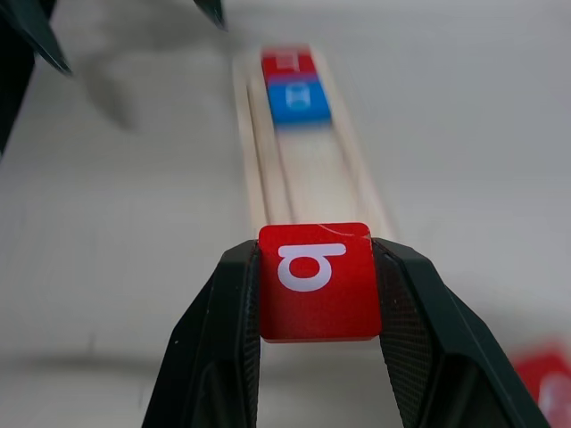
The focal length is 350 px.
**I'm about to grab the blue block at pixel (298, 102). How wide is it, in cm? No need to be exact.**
3 cm

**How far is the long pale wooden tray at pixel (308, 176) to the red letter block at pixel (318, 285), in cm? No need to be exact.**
10 cm

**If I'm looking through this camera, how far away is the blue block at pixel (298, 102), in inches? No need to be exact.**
8 in

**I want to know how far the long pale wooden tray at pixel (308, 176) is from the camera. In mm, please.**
180 mm

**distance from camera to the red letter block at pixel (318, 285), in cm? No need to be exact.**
9 cm

